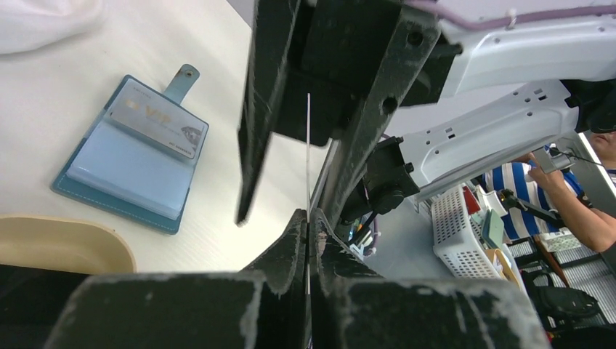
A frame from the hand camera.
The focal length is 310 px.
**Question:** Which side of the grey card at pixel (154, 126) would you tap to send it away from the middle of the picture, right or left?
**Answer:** right

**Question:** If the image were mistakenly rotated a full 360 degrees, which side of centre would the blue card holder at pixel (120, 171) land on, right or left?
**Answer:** left

